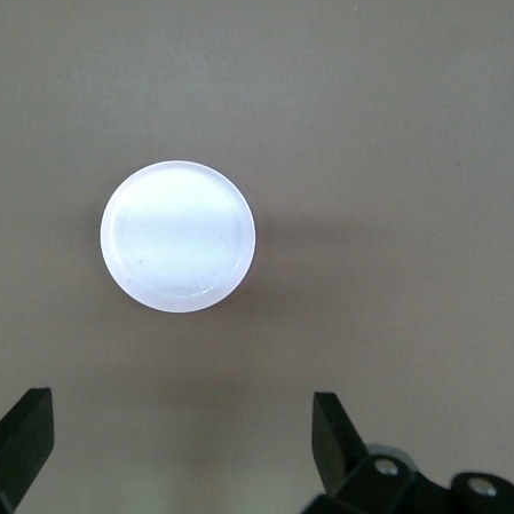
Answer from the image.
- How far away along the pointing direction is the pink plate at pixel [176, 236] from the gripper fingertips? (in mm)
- Estimated 383 mm.
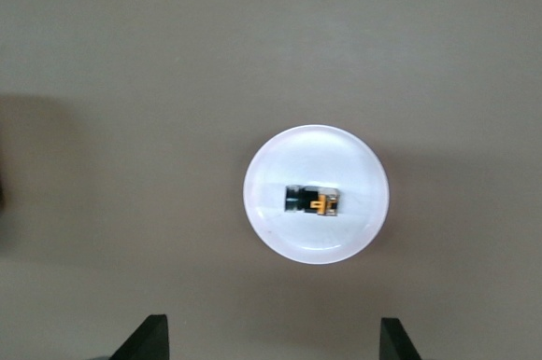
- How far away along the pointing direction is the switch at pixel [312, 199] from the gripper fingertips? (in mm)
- Estimated 287 mm.
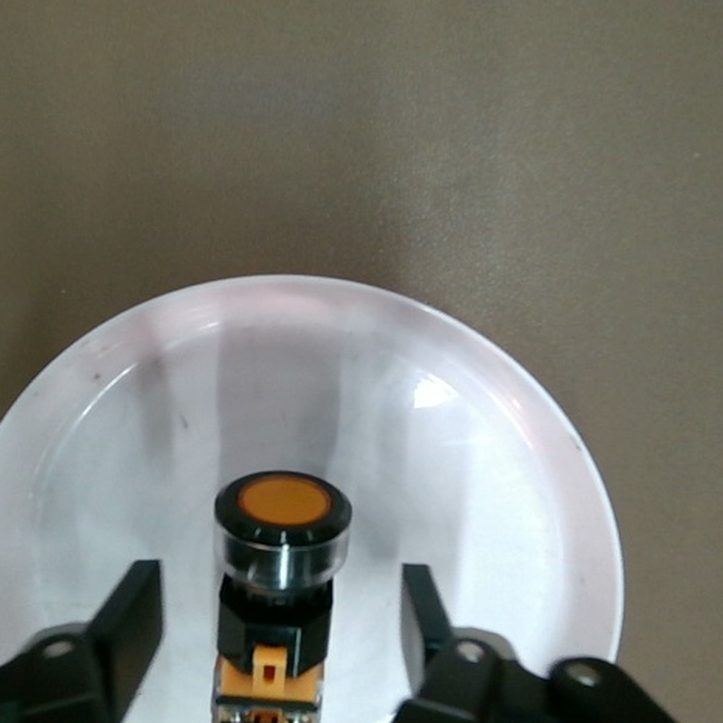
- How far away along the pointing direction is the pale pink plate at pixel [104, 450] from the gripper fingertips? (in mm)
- Estimated 14 mm.
